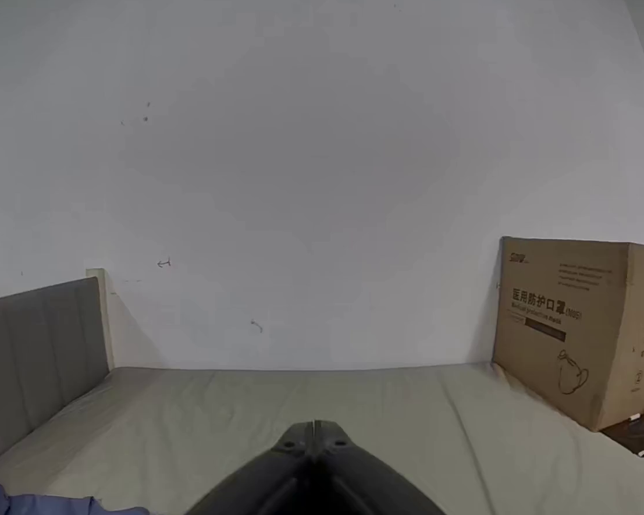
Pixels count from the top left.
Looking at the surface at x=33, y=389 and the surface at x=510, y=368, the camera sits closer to the surface at x=33, y=389.
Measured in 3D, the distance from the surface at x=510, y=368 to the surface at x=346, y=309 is 66.3 centimetres.
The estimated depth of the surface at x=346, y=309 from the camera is 114.9 centimetres.
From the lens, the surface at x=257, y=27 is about 106.8 centimetres away.
